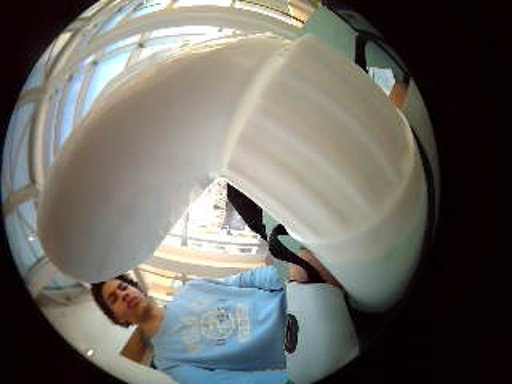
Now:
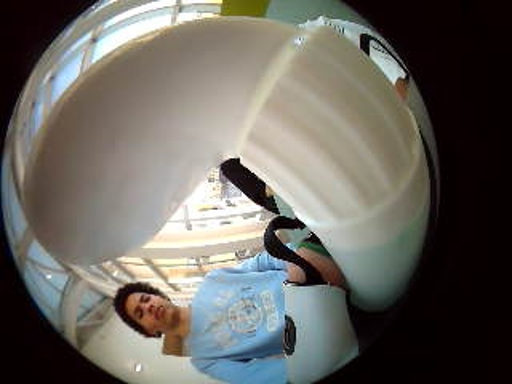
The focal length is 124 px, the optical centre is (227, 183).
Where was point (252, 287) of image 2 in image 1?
[228, 299]
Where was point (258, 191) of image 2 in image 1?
[257, 219]
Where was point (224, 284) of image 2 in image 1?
[203, 292]
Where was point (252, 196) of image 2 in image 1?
[249, 221]
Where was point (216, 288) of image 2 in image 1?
[194, 295]
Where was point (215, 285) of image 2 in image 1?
[193, 292]
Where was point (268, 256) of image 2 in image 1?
[251, 274]
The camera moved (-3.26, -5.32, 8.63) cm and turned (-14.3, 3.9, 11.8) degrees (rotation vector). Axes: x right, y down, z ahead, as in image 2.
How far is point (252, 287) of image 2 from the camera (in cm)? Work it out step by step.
Match in image 1: (228, 299)
Lens distortion: too large to triangulate
Depth by eye ≈ 35.8 cm
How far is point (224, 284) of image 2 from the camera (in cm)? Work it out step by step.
Match in image 1: (203, 292)
Lens distortion: too large to triangulate
Depth by eye ≈ 40.2 cm
